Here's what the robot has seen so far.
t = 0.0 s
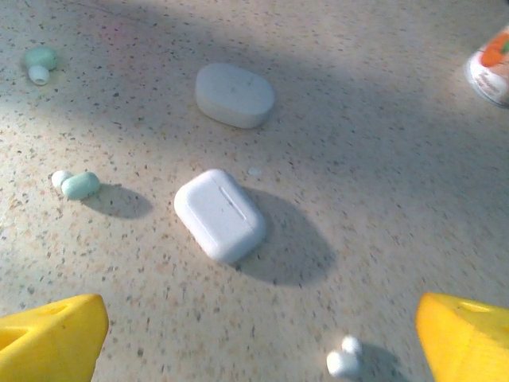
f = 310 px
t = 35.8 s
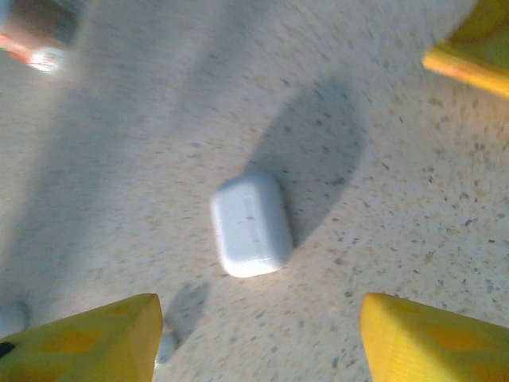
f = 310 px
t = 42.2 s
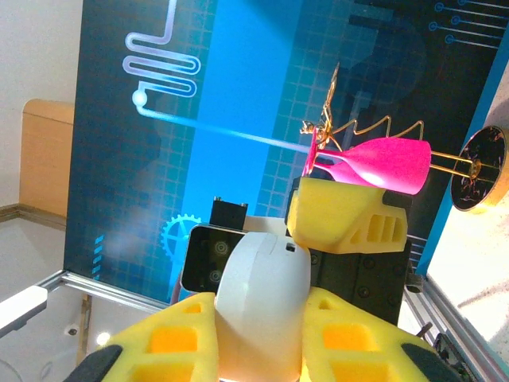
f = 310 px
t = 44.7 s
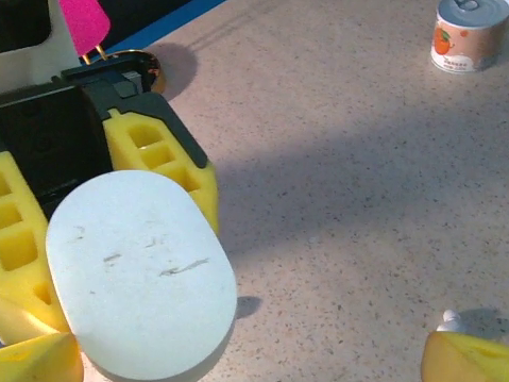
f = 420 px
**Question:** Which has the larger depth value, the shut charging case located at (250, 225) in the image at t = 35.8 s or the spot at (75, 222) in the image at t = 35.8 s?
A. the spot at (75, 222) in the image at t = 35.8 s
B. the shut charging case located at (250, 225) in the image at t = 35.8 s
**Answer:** A. the spot at (75, 222) in the image at t = 35.8 s

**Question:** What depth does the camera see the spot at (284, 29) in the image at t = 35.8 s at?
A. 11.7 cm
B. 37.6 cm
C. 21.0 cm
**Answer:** C. 21.0 cm

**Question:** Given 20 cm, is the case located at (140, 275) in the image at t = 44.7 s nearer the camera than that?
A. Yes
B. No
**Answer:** A. Yes

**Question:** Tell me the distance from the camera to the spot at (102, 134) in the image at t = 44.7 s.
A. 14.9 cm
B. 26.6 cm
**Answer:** A. 14.9 cm

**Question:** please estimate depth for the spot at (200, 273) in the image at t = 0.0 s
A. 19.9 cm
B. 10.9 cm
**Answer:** A. 19.9 cm

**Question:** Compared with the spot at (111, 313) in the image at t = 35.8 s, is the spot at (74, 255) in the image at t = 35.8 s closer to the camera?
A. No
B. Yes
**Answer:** A. No

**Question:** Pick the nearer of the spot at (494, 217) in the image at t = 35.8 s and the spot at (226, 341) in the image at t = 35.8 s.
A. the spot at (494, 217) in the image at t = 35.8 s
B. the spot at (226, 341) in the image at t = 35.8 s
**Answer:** A. the spot at (494, 217) in the image at t = 35.8 s

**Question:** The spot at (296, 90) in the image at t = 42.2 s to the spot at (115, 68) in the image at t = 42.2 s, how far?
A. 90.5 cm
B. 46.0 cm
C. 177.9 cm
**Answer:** B. 46.0 cm

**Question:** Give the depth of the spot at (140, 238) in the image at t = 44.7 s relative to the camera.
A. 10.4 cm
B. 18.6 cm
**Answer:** A. 10.4 cm

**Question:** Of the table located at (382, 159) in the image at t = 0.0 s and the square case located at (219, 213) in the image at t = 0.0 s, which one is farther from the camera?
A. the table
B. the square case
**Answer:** A. the table

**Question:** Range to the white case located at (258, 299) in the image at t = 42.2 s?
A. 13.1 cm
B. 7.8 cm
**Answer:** B. 7.8 cm

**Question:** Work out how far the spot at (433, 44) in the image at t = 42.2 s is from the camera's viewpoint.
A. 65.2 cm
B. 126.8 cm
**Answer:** A. 65.2 cm

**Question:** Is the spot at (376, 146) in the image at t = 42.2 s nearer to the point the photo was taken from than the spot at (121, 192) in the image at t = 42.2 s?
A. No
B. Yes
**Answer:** B. Yes

